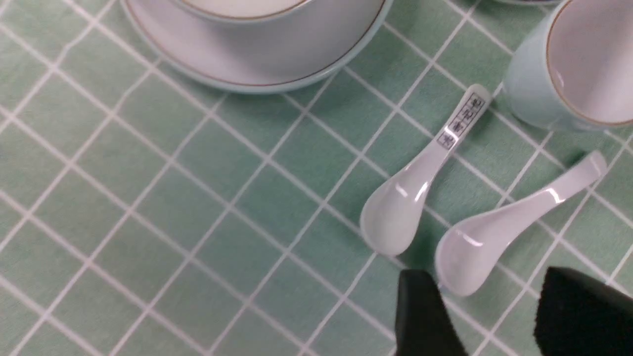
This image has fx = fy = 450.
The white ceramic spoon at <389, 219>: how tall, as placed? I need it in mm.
24 mm
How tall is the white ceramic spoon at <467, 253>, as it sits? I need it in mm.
20 mm
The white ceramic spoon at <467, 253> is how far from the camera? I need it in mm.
295 mm
